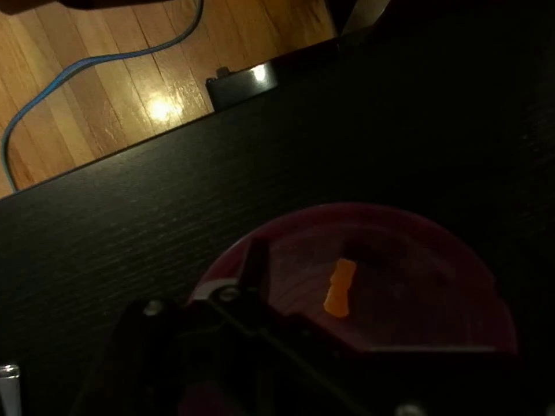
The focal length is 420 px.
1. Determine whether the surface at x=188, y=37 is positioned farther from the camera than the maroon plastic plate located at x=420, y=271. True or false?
true
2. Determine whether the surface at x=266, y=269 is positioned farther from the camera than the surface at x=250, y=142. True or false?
false
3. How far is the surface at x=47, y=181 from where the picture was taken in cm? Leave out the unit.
23.7
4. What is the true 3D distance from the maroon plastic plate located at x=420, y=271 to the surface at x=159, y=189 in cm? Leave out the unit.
15.3
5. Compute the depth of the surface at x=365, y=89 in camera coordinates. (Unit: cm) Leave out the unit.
22.7
